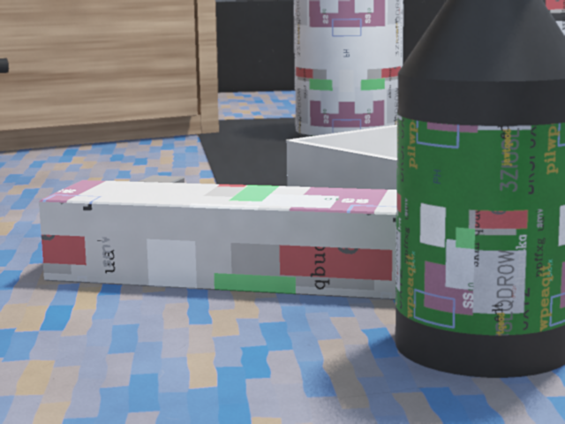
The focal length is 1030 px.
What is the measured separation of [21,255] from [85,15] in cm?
34.6

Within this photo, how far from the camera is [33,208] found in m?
0.60

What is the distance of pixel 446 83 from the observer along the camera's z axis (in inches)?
12.79

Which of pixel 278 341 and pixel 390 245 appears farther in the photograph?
pixel 390 245

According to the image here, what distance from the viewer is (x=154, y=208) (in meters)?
0.44

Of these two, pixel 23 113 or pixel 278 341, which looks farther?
pixel 23 113

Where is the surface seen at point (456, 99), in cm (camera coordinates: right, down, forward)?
(5.5, -3.5, 32.4)

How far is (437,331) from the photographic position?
344 millimetres

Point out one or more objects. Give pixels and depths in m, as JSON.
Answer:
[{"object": "box", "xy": [222, 238], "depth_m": 0.434}]

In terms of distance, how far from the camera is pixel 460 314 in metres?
0.34

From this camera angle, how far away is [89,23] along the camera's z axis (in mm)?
801

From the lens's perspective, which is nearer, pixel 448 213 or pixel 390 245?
pixel 448 213

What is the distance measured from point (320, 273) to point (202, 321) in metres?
0.06

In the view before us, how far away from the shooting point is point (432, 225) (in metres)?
0.34

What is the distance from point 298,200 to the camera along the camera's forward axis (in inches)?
17.29

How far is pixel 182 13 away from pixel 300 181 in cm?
27.9

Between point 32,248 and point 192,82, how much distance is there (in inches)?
14.26

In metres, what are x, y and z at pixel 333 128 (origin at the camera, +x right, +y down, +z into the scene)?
(0.040, -0.065, 0.804)
